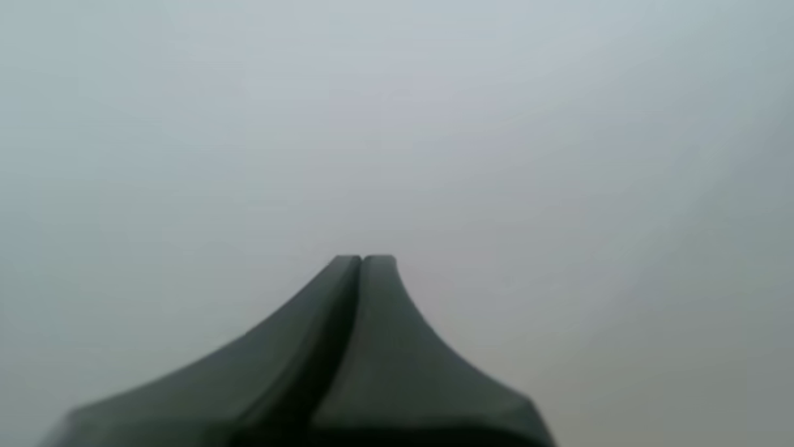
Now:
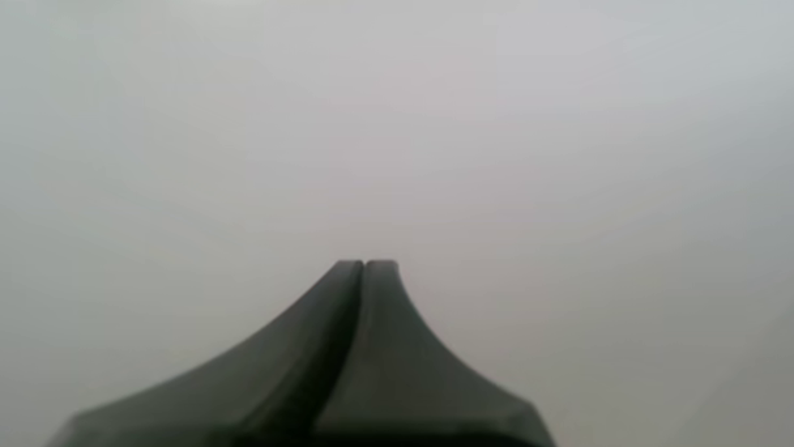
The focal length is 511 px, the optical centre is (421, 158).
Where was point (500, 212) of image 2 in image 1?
[464, 25]
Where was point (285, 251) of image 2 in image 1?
[252, 64]
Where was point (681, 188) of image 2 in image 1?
[641, 2]
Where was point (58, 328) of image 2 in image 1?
[29, 144]
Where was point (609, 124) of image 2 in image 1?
out of view
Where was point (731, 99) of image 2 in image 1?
out of view
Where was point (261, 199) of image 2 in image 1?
[228, 13]
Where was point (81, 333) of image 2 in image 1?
[52, 149]
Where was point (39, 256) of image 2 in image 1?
[9, 73]
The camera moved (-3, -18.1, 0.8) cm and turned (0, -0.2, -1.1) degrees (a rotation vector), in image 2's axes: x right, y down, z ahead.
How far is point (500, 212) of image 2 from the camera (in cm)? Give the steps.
Same point in image 1: (464, 25)
Lens distortion: small
Corrected for the turn = (464, 25) rotated by (0, 0.2, 1.1) degrees = (468, 26)
Shift in y = 26 - 212 = -186 px
Pixels from centre = 26 - 158 = -132 px
Depth = (focal length * move down - pixels from centre * move ahead) / shift = (511 * (-18.1) - (-132) * 0.8) / (-186) = (-9249.1 - (-105.6)) / (-186) = -9143.5 / (-186) = 49.2 cm
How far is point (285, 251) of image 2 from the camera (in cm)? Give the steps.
Same point in image 1: (252, 64)
Lens distortion: small
Corrected for the turn = (252, 64) rotated by (0, 0.2, 1.1) degrees = (256, 61)
Shift in y = 61 - 251 = -190 px
Pixels from centre = 61 - 158 = -97 px
Depth = (focal length * move down - pixels from centre * move ahead) / shift = (511 * (-18.1) - (-97) * 0.8) / (-190) = (-9249.1 - (-77.6)) / (-190) = -9171.5 / (-190) = 48.3 cm
